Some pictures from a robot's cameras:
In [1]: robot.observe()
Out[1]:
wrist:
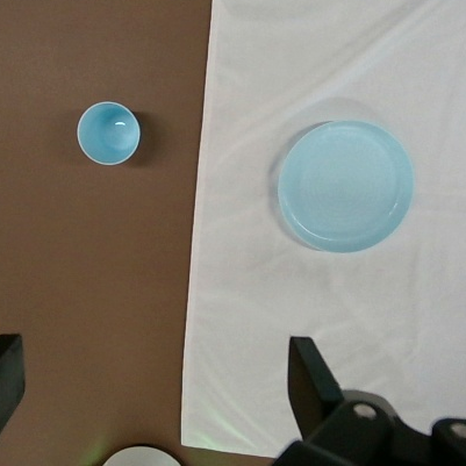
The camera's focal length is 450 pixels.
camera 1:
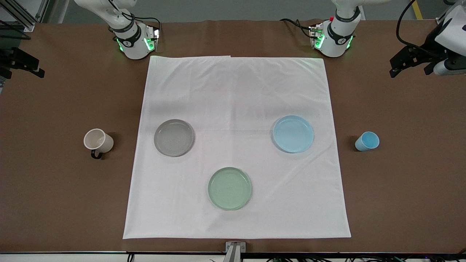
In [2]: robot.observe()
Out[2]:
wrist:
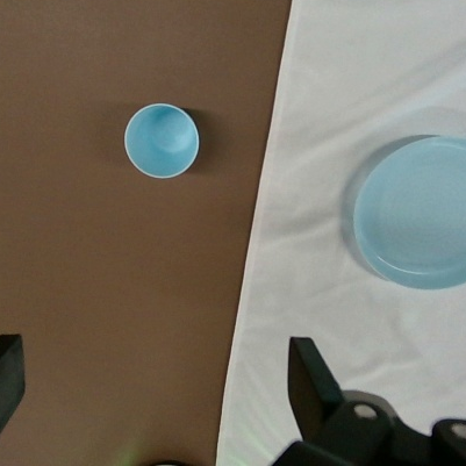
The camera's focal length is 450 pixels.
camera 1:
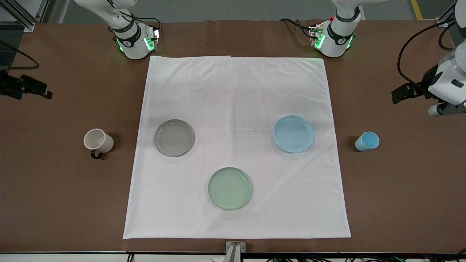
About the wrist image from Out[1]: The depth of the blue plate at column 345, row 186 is 62 centimeters.
